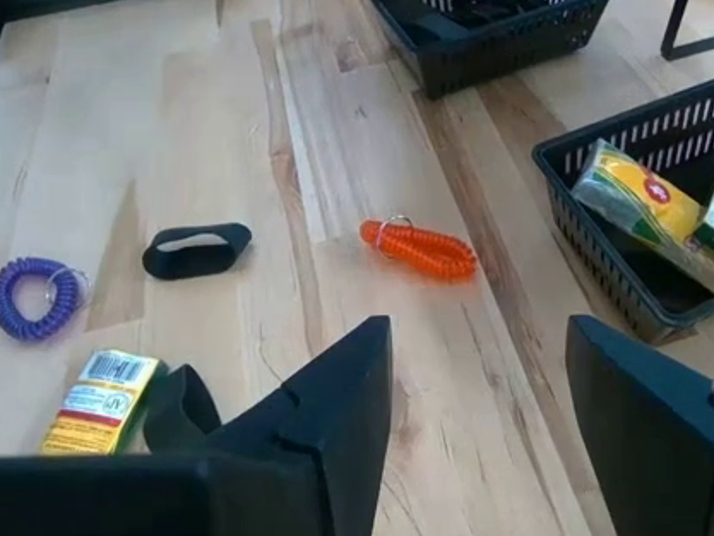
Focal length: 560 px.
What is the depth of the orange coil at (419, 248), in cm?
31.0
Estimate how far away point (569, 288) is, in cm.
29.2
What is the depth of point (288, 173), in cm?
35.5
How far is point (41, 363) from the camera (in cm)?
28.3
